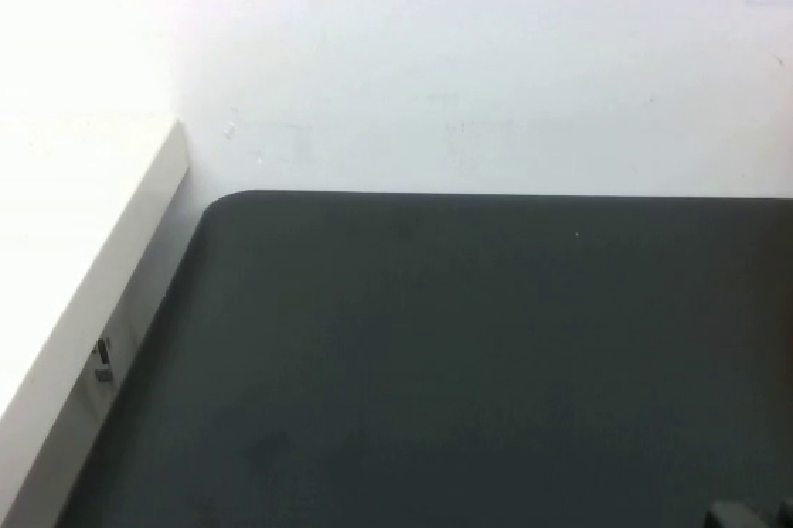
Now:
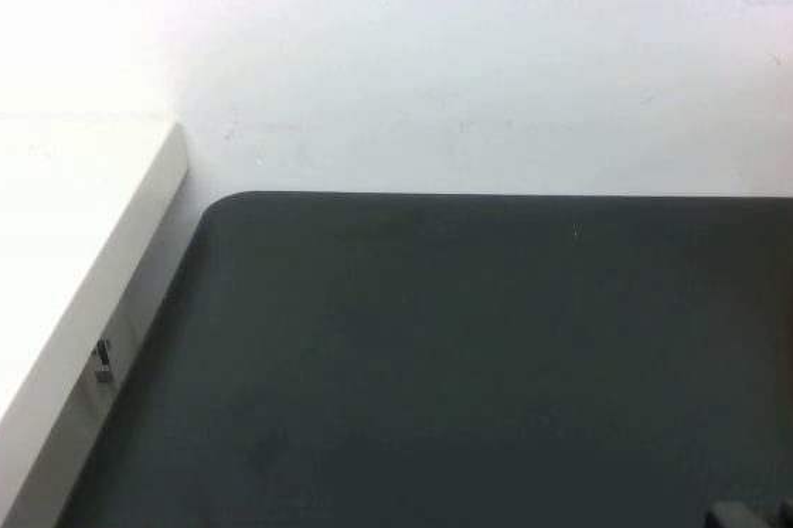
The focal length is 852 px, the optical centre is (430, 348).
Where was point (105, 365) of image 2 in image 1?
[105, 364]
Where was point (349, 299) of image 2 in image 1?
[349, 298]
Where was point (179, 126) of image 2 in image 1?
[180, 124]
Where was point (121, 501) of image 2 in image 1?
[120, 501]
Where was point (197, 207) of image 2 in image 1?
[197, 206]
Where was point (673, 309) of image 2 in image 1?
[674, 309]
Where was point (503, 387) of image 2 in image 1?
[504, 387]
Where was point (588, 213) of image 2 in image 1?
[589, 213]
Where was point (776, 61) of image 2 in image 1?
[778, 62]
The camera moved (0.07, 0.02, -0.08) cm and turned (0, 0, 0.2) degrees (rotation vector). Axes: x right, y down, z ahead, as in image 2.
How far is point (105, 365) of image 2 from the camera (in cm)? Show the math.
Match in image 1: (105, 364)
Lens distortion: small
With the camera's turn undone = (105, 364) rotated by (0, 0, -0.2) degrees = (105, 365)
Disparity in x = 105 − 105 = 0 px, too small to triangulate
Depth by eye ≈ 47.2 cm
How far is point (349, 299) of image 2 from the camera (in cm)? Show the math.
Match in image 1: (349, 298)
Lens distortion: small
With the camera's turn undone = (349, 298) rotated by (0, 0, -0.2) degrees = (349, 298)
Disparity in y = 298 − 299 = -1 px, too small to triangulate
Depth by eye ≈ 47.1 cm
